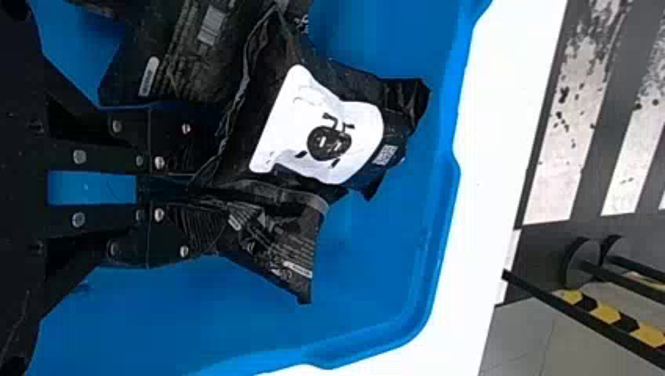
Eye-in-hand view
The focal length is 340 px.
A string stretched from pixel [339, 229] to pixel [510, 292] would measure 1.75 metres.
Pixel [604, 60] sits 1.55 metres from the camera.
Measured from the camera, pixel [167, 351] is 0.18 metres away.
The vector from pixel [604, 60] to pixel [617, 287] has a length of 1.44 metres.
Of pixel [617, 287] and pixel [339, 229], the lower depth value goes to pixel [339, 229].
The range from the camera to pixel [510, 292] is 1.68 metres.
The camera sees pixel [253, 356] at a depth of 0.18 metres.
